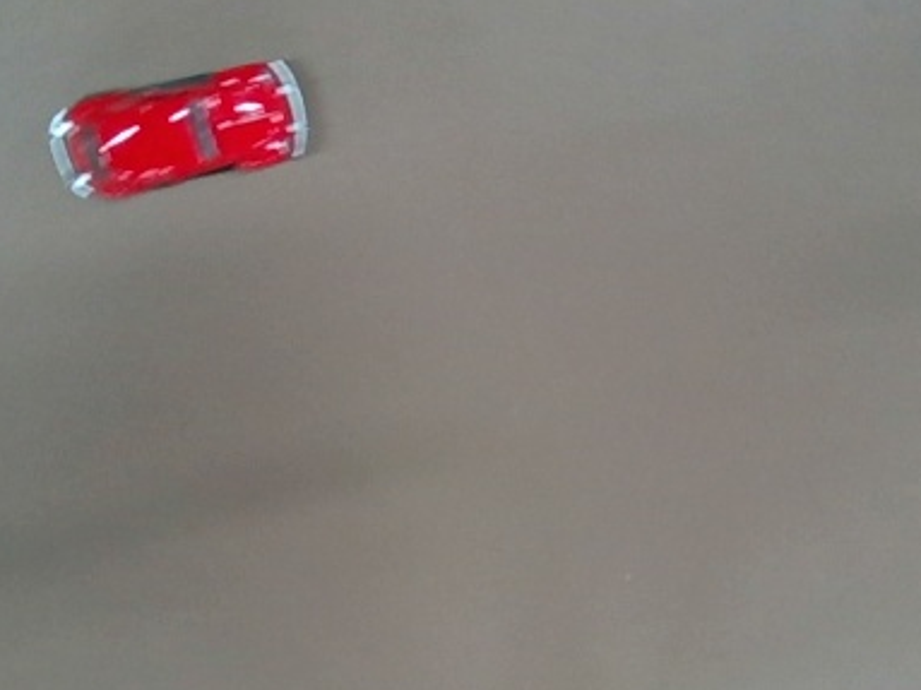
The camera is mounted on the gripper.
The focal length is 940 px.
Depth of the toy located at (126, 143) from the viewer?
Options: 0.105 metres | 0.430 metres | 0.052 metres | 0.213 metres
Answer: 0.430 metres
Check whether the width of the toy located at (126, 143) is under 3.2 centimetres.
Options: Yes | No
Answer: No
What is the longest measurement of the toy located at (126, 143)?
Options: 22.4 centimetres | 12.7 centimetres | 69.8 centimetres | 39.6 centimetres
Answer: 12.7 centimetres
